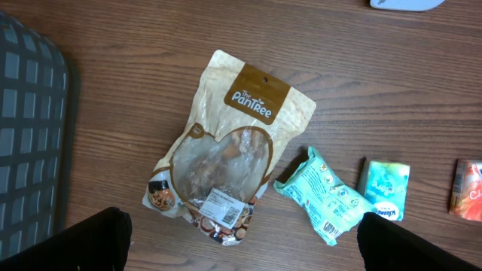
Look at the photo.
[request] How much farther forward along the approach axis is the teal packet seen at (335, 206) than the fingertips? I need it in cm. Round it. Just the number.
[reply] 17
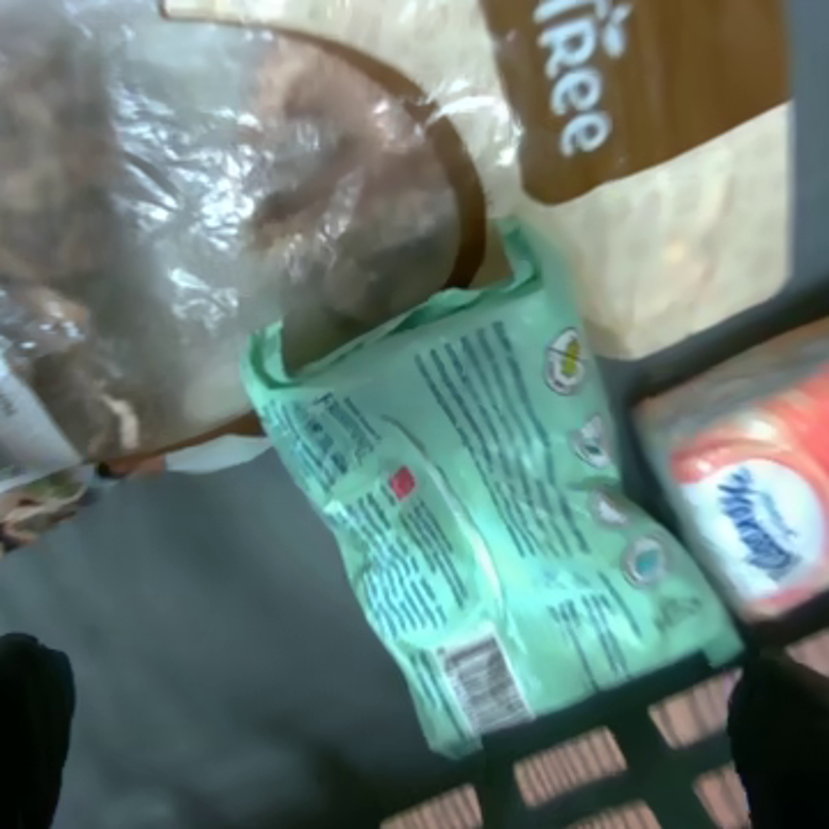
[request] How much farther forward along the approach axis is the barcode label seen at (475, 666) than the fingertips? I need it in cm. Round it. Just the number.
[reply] 6
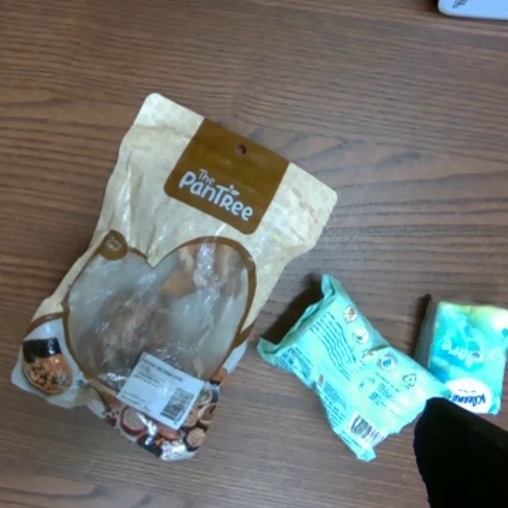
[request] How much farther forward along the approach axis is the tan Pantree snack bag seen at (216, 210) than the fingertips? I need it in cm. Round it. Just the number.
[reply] 22
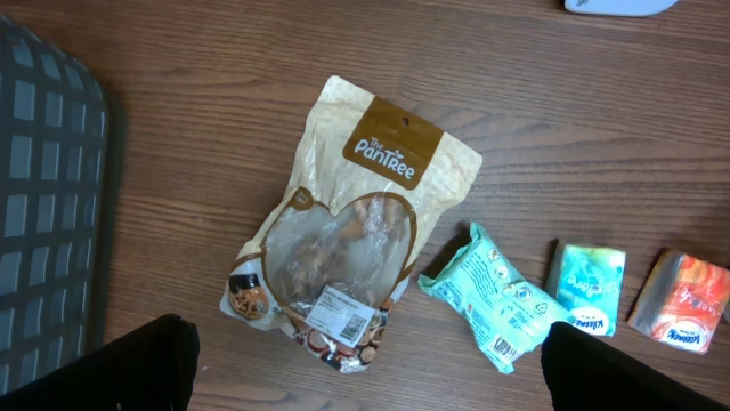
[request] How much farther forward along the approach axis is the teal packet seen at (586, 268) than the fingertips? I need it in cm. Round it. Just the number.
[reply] 18
